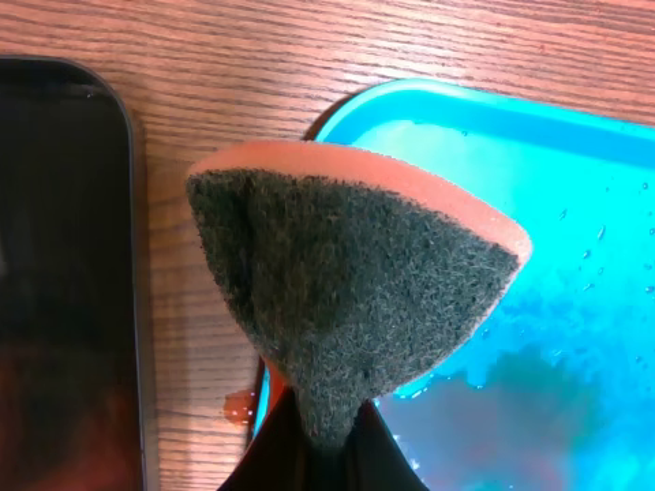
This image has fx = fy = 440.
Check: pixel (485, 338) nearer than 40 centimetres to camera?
yes
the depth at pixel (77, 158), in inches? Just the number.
7.6
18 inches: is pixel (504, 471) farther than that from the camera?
no
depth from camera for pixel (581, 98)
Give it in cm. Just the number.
21.2
